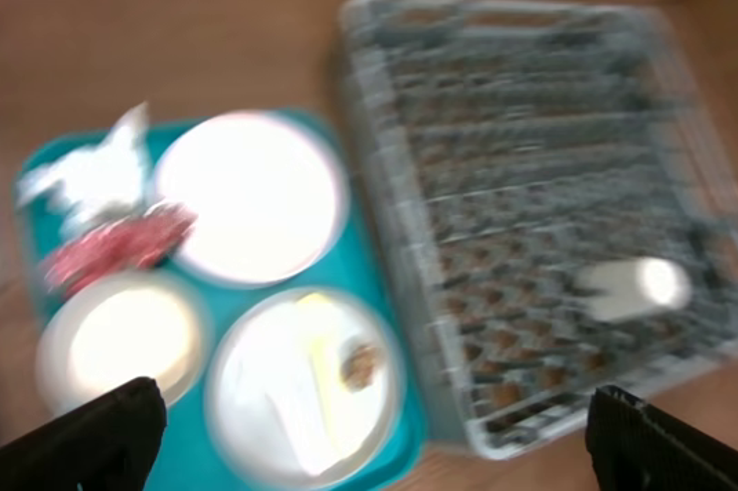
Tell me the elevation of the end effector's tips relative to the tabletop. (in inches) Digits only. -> 14.8
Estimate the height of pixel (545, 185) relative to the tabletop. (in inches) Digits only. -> 0.7
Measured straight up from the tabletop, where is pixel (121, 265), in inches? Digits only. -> 2.3
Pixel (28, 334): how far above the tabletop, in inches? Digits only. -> 0.0
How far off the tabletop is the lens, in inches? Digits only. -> 18.6
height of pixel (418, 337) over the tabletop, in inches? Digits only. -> 2.2
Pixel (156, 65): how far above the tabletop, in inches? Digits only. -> 0.0
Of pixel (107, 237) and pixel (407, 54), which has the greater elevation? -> pixel (107, 237)
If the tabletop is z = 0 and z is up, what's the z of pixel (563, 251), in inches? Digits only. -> 0.6
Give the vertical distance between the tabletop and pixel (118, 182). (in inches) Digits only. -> 1.1
